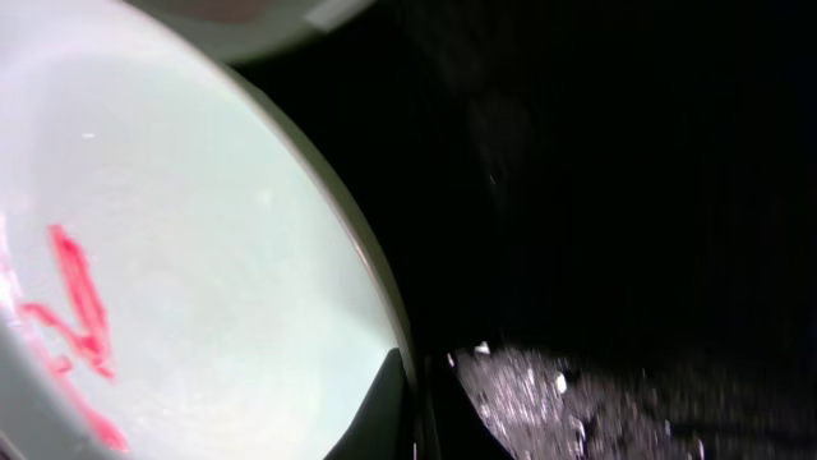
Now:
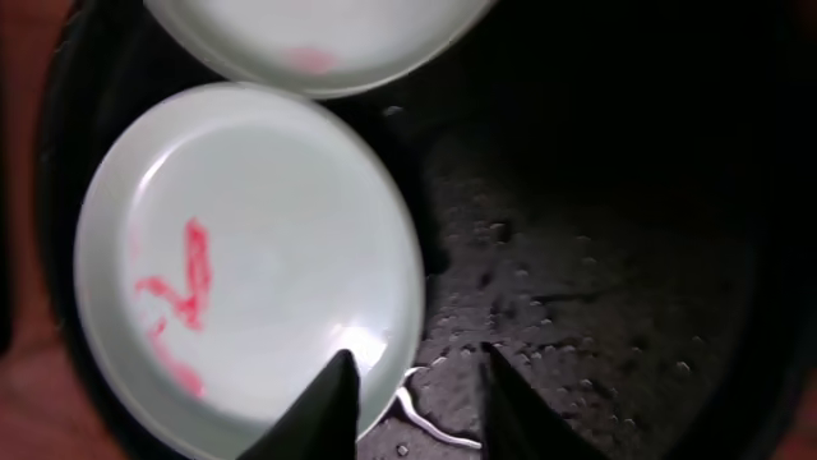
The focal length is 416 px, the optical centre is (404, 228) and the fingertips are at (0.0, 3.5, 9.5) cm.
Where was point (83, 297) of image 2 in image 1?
out of view
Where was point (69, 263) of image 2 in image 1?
out of view
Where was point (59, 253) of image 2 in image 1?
out of view
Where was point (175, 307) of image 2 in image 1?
[73, 343]
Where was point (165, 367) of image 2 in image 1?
[75, 416]
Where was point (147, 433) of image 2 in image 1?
out of view
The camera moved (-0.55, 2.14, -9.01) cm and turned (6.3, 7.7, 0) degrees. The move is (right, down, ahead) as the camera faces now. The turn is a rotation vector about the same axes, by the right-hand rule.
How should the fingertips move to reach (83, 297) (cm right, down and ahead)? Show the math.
Match in image 1: out of view, so can't triangulate
Depth ≈ 21.9 cm
Right of the camera ≈ -17.2 cm
Down from the camera ≈ 3.7 cm
From the fingertips = (right, down, depth) - fingertips = (-17.2, 3.7, 21.9) - (0.0, 3.5, 9.5) = (-17.2, 0.2, 12.4) cm
If I closed now, would that point be between the fingertips? no
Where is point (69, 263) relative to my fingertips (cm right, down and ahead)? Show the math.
Match in image 1: out of view, so can't triangulate
Depth ≈ 22.9 cm
Right of the camera ≈ -18.7 cm
Down from the camera ≈ 2.0 cm
From the fingertips = (right, down, depth) - fingertips = (-18.7, 2.0, 22.9) - (0.0, 3.5, 9.5) = (-18.7, -1.5, 13.4) cm
If I closed now, would that point be between the fingertips? no
